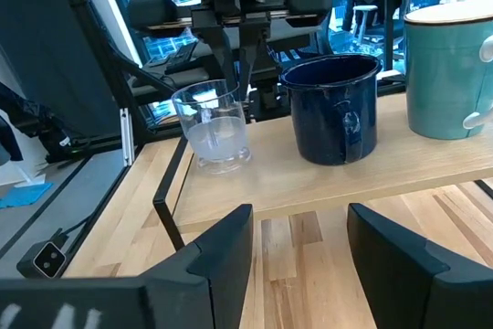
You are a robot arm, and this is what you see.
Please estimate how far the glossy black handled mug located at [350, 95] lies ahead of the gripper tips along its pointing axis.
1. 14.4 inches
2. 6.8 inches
2. 6.8 inches

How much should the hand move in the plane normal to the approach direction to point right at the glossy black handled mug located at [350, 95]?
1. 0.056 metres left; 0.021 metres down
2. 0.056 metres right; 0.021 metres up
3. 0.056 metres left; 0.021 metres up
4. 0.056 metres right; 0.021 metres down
2. 0.056 metres right; 0.021 metres up

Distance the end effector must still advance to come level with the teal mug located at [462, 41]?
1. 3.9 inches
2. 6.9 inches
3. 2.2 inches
2. 6.9 inches

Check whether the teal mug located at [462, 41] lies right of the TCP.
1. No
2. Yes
2. Yes

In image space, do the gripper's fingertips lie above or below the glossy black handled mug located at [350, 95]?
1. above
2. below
2. below

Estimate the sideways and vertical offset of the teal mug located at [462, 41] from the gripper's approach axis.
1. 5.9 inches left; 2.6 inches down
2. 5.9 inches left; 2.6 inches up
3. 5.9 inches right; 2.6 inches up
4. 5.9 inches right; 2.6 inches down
3. 5.9 inches right; 2.6 inches up

